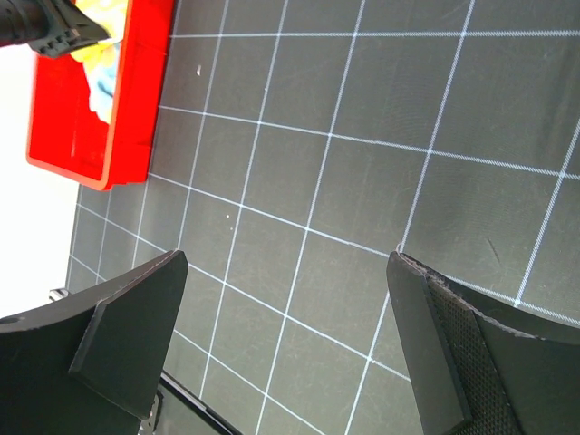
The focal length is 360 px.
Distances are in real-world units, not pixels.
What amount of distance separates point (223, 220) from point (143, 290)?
14.87 inches

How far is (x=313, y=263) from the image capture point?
403 millimetres

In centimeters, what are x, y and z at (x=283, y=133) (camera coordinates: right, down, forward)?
(-1.0, -10.0, 42.7)

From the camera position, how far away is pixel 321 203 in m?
0.40

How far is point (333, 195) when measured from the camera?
0.39 metres

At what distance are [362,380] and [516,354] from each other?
338mm

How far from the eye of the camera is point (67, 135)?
694 mm

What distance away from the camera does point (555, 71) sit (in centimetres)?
27.9

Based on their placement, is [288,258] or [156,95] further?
[156,95]

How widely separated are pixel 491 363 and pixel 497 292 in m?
0.27

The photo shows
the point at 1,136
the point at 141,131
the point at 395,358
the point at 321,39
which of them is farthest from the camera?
the point at 1,136

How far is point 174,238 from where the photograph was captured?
1.769 ft

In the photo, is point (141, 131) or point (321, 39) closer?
point (321, 39)

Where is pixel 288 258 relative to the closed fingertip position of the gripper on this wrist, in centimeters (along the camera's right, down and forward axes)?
(0.0, 3.1, 27.2)

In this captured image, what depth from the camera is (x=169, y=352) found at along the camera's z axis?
21.48 inches

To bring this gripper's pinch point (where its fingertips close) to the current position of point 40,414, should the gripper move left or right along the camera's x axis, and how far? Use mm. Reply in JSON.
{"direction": "left", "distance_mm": 46}

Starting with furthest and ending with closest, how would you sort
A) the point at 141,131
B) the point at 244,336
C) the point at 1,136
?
the point at 1,136
the point at 141,131
the point at 244,336

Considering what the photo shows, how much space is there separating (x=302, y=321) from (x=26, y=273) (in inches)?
25.21

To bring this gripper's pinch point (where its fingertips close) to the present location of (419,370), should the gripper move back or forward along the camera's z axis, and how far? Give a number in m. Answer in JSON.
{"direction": "back", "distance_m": 0.035}

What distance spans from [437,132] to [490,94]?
52 millimetres

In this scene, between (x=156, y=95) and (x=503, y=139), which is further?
(x=156, y=95)

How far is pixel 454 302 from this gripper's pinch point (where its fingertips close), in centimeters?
7.3

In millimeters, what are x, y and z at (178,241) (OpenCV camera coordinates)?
(-169, 37, 534)

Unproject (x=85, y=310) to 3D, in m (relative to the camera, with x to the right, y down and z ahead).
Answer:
(-0.047, 0.021, 0.081)

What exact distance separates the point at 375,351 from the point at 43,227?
27.73 inches

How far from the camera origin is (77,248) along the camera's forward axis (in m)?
0.71

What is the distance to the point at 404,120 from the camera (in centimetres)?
34.6
